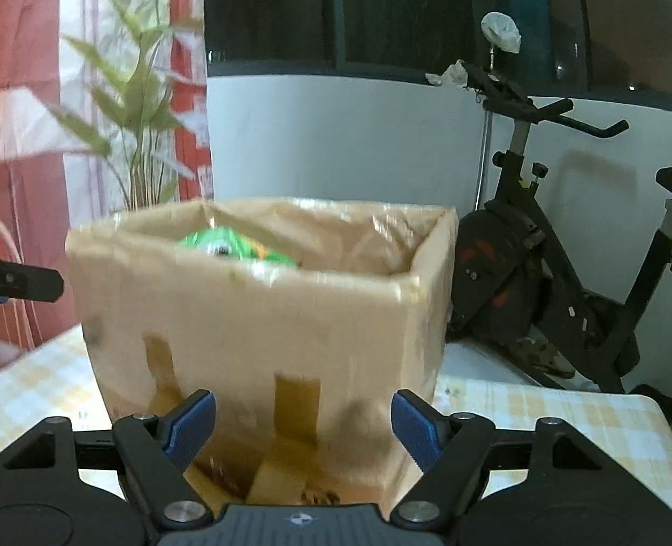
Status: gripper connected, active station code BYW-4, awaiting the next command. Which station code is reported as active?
BYW-4

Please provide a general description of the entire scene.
A brown, tape-covered box holding a green package stands on a pale checked cloth, with the dark jaws of a gripper in the foreground. Behind it are a leafy plant, a red and white curtain, a white wall with dark windows above, and a black exercise bike.

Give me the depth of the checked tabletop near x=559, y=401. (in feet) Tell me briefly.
About 1.4 feet from the camera.

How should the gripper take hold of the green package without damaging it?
Grasp it gently by its exposed upper part and lift it straight up, using only light pressure.

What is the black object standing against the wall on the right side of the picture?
An exercise bike.

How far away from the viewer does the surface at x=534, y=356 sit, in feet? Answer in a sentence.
Its depth is about 4.2 feet.

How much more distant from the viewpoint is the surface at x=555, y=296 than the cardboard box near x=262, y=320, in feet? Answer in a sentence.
The gap is 2.9 feet.

